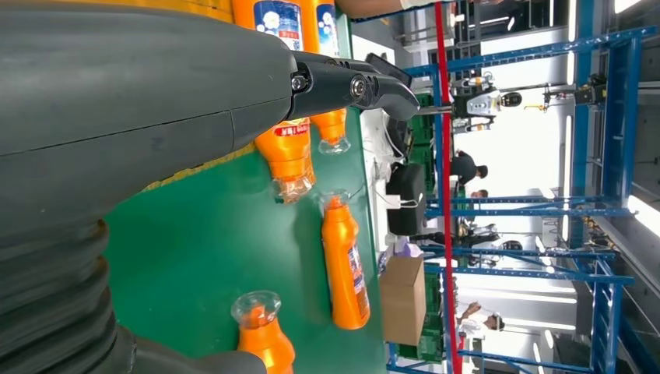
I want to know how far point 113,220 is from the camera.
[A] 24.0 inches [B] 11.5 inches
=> B
